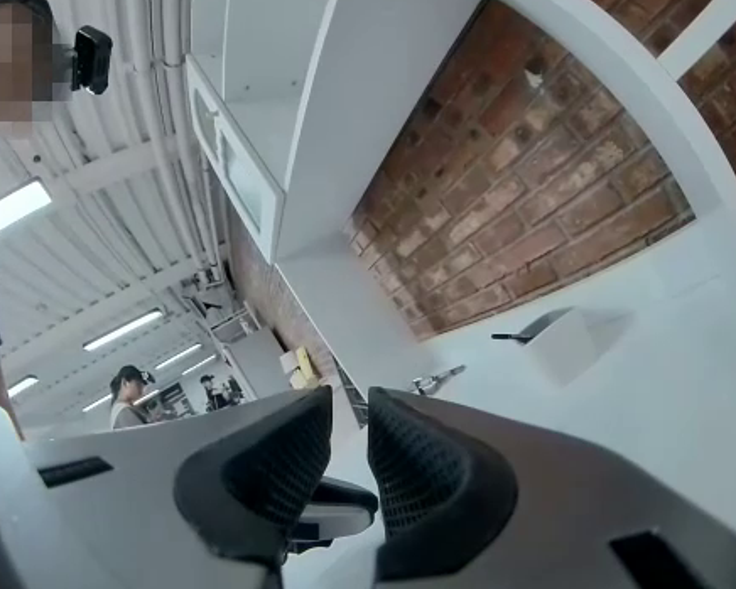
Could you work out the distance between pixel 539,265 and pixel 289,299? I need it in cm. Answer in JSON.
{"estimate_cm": 164.0}

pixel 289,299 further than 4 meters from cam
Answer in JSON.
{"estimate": false}

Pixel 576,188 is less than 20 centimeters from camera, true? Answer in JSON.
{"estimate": false}

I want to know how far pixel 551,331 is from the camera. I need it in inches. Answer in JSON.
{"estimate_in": 11.9}

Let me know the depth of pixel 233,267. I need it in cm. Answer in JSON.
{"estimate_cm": 306.8}

